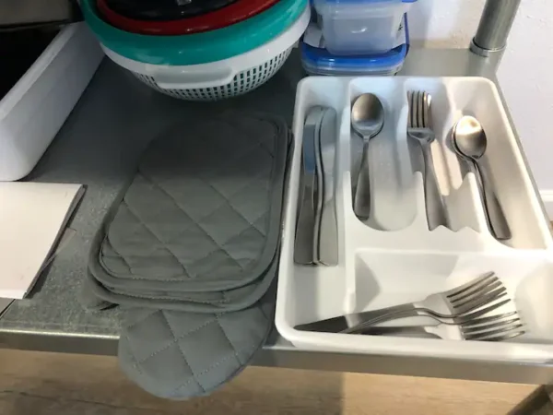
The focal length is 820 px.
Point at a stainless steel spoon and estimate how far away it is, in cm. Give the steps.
Position in the image: (367, 131)
Edges: (361, 219), (369, 93)
Span in pixels = √((369 − 361)² + (219 − 93)²) = 126 px
Physical span ≈ 15.5 cm
Distance = focal length × physical span ÷ span in pixels = 820 × 15.5 ÷ 126 = 100.9 cm
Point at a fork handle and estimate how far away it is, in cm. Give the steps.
Position in the image: (358, 319)
Edges: (297, 329), (416, 308)
Span in pixels = √((416 − 297)² + (329 − 308)²) = 121 px
Physical span ≈ 12.0 cm
Distance = focal length × physical span ÷ span in pixels = 820 × 12.0 ÷ 121 = 81.3 cm
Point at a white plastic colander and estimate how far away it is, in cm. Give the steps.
Position in the image: (218, 71)
Edges: (141, 80), (288, 54)
Span in pixels = √((288 − 141)² + (80 − 54)²) = 149 px
Physical span ≈ 17.3 cm
Distance = focal length × physical span ÷ span in pixels = 820 × 17.3 ÷ 149 = 95.2 cm
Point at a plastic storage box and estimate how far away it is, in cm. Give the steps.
Position in the image: (355, 62)
Edges: (301, 63), (406, 54)
Span in pixels = √((406 − 301)² + (63 − 54)²) = 105 px
Physical span ≈ 13.4 cm
Distance = focal length × physical span ÷ span in pixels = 820 × 13.4 ÷ 105 = 104.6 cm
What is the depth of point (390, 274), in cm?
87.5
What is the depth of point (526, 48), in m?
1.291
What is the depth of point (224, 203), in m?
0.895
